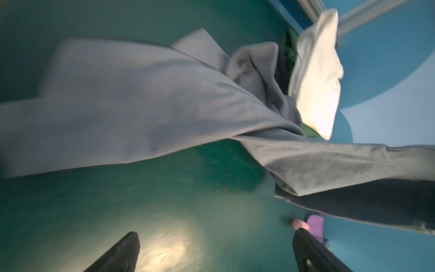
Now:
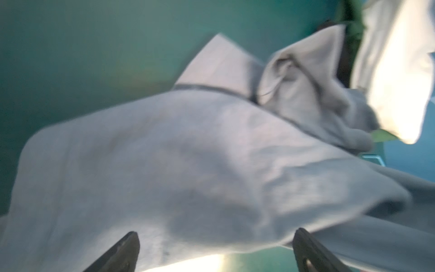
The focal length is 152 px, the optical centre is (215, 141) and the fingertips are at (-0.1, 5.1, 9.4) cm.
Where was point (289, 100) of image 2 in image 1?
[246, 87]
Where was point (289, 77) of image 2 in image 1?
[247, 72]
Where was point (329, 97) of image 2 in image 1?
[271, 92]
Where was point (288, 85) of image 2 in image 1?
[246, 77]
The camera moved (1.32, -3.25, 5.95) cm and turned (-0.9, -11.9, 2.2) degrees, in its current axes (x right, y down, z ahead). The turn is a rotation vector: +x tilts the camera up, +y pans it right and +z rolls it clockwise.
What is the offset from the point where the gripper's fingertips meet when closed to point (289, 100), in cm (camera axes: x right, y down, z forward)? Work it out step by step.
Same point in image 1: (246, 87)
Lens distortion: small, but non-square pixels can throw off triangulation
Depth by eye ≈ 19.4 cm
Right of the camera ≈ 9.4 cm
Down from the camera ≈ -4.9 cm
Offset = (right, down, depth) - fingertips = (9.4, -4.9, 19.4) - (-0.1, 5.1, 9.4) = (9.5, -10.0, 10.0) cm
Between the fingers? no
